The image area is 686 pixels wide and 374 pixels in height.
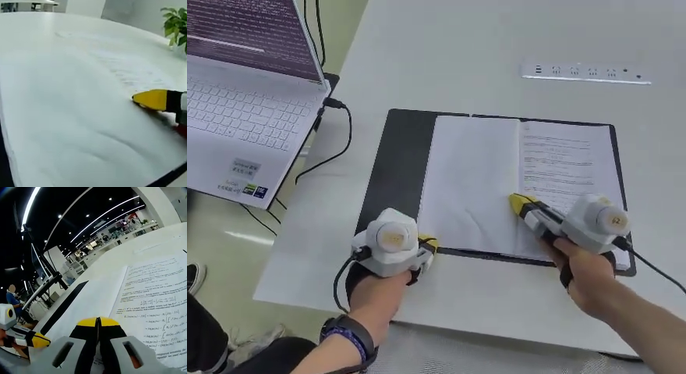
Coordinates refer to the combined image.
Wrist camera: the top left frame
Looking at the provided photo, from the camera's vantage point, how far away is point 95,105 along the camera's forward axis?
0.707 ft

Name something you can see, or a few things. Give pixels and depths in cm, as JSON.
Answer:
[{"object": "blank page", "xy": [74, 137], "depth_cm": 16.2}]

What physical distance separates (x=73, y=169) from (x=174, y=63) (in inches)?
25.18

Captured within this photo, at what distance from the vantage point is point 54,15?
849mm

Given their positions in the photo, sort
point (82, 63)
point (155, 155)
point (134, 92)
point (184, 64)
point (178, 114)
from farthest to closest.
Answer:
point (184, 64)
point (82, 63)
point (134, 92)
point (178, 114)
point (155, 155)

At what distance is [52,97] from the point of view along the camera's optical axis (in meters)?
0.208

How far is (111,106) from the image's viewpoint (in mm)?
221

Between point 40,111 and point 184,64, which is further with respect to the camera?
point 184,64

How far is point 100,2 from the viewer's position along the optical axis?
2.762 meters

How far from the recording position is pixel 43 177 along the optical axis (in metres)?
0.118

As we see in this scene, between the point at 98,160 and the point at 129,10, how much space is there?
3.363 m

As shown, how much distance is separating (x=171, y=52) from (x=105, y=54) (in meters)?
0.608

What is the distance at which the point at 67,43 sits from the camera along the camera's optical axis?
0.425 meters

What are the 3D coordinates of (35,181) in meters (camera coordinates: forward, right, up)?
(0.113, -0.047, -0.069)

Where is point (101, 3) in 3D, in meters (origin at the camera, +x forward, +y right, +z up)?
(2.796, 0.193, 1.712)

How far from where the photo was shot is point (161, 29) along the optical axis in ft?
8.212

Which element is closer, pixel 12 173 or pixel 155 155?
pixel 12 173

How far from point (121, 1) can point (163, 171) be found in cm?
355.1
